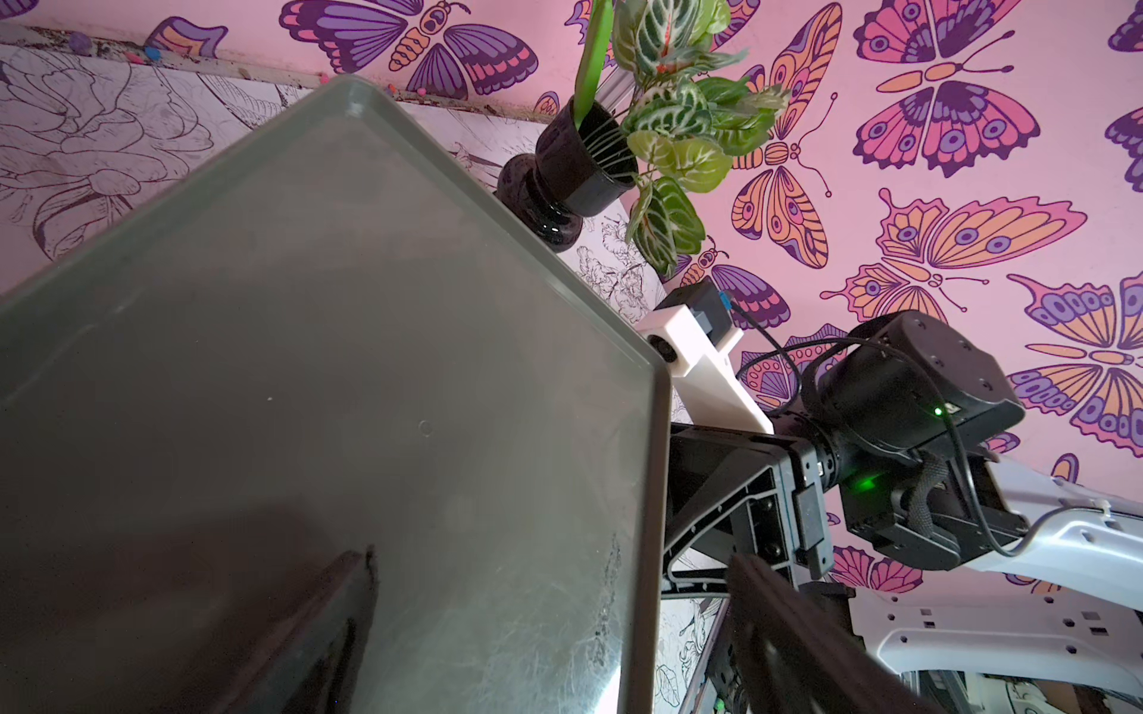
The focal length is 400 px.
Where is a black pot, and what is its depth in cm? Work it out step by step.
Pixel: (553, 187)
Edges: (538, 140), (604, 207)
Span in pixels = sqrt((604 - 538)^2 + (207 - 140)^2) = 94 px
True span ≈ 8.3 cm
Distance from the camera = focal length * true span / span in pixels = 400 * 8.3 / 94 = 35.3 cm
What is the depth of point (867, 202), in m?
0.576
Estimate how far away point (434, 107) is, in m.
0.489
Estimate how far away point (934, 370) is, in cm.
18.4
